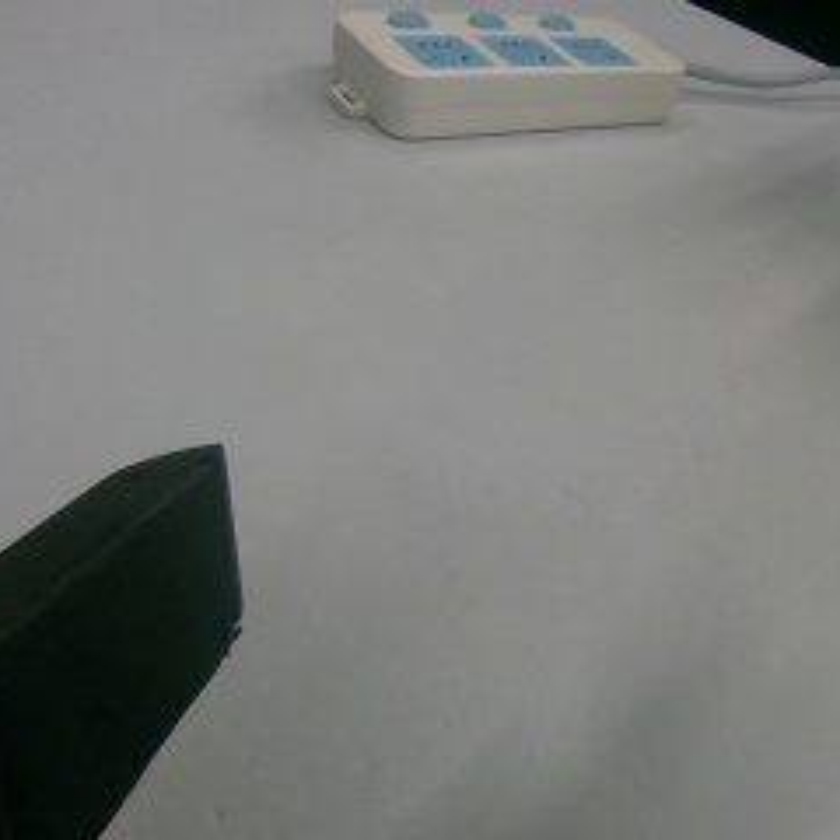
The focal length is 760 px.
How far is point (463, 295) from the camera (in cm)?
25.2
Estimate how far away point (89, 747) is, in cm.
6.6
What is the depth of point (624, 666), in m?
0.169
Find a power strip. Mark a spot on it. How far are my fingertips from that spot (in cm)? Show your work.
Where the fingertips would meet: at (600, 470), depth ≈ 11.4 cm
Power strip: at (449, 75), depth ≈ 30.9 cm
Ahead = object depth - fingertip depth = 30.9 - 11.4 = 19.5 cm
Right of the fingertips ≈ -4.5 cm
Down from the fingertips ≈ -14.9 cm
Total distance = √(ahead² + right² + down²) = √(19.5² + (-4.5)² + (-14.9)²) = 25.0 cm
